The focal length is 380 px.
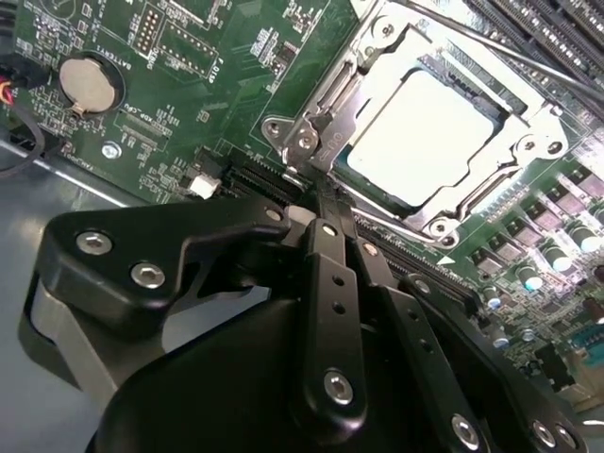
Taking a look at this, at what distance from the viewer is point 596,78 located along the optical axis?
0.419ft

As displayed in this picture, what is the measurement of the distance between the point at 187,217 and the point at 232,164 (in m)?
0.059

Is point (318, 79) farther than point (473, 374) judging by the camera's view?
Yes

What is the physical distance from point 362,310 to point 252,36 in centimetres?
9.8

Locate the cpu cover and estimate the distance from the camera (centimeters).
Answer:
[370, 66], 12.7 centimeters

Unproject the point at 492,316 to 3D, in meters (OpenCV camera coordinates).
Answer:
(0.102, 0.049, 0.198)

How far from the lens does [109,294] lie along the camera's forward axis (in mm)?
64

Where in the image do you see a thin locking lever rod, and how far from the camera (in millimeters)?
(491, 42), 123 millimeters

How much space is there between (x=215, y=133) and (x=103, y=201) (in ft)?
0.192

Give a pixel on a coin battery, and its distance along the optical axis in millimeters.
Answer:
(86, 84), 136 millimeters

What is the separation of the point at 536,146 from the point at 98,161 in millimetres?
176

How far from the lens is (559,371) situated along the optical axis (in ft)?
0.647

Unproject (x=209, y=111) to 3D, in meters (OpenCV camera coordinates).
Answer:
(-0.035, -0.044, 0.145)

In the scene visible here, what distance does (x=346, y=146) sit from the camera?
0.143 meters

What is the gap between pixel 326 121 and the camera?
0.456 ft

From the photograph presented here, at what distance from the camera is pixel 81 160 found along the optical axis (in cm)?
16.0

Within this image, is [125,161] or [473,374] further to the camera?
[125,161]

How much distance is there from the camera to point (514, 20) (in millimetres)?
119

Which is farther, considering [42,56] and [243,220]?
[42,56]

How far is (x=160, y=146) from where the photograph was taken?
0.155 metres
